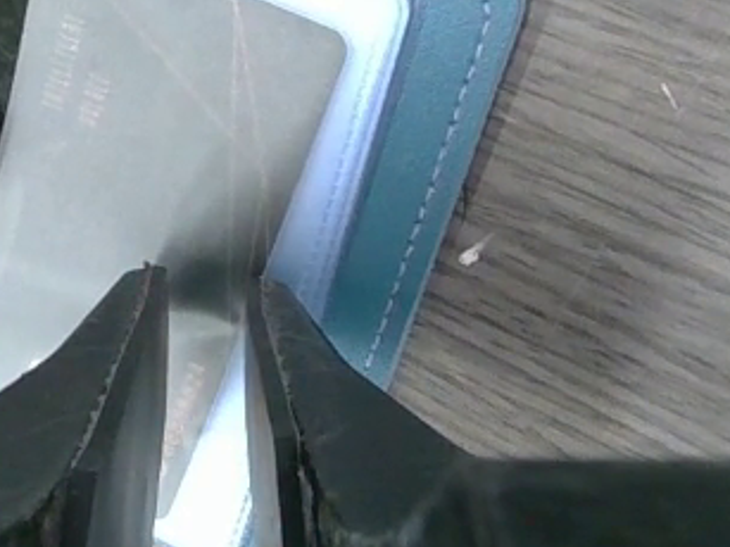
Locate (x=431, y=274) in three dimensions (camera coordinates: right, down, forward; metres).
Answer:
(0.009, 0.000, 0.149)

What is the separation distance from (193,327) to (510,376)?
4.7cm

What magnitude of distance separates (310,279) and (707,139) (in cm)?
5.6

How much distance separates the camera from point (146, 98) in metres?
0.147

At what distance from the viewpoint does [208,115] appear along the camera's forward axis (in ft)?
0.478

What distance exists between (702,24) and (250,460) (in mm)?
86

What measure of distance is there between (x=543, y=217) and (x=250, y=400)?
47 millimetres

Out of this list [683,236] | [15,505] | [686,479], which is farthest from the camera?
[683,236]

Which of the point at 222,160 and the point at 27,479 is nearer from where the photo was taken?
the point at 27,479

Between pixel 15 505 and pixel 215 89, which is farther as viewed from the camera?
pixel 215 89

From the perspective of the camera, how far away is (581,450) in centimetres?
14.8

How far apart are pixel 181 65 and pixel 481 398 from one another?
2.51 inches

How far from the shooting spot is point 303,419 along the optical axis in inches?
3.72

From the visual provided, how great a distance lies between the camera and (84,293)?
6.22 inches

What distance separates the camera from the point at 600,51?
135mm

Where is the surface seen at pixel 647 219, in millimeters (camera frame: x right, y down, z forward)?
(36, -7, 138)

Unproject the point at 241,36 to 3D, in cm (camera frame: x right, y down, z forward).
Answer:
(-1.8, -3.3, 14.2)

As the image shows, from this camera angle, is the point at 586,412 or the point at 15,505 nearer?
the point at 15,505

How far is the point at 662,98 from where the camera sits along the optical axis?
0.134 metres

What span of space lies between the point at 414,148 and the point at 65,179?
54 mm

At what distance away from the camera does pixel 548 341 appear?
5.76 inches

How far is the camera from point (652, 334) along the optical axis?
14.1cm

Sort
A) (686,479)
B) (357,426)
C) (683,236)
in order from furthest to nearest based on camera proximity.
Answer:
1. (683,236)
2. (357,426)
3. (686,479)
